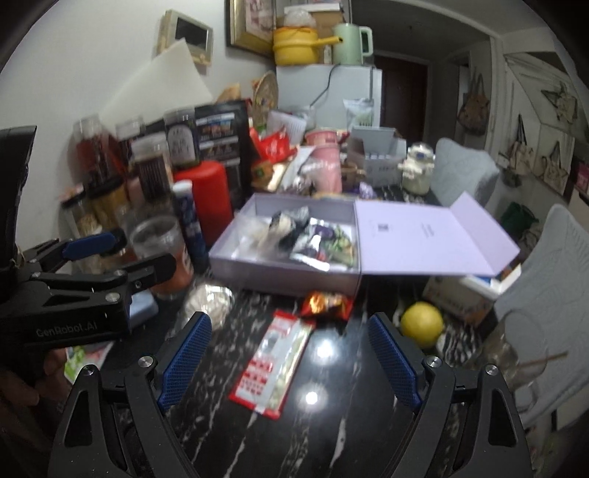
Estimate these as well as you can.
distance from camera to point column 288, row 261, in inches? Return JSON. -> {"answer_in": 14.2}
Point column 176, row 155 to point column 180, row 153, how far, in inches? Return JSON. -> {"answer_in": 0.3}
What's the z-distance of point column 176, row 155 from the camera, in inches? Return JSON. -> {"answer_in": 13.3}
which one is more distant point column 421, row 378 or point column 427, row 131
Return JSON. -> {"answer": "point column 427, row 131"}
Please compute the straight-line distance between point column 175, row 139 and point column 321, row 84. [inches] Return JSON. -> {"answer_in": 34.1}
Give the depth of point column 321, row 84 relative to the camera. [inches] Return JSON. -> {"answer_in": 33.5}
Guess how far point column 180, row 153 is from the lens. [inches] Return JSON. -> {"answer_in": 13.3}
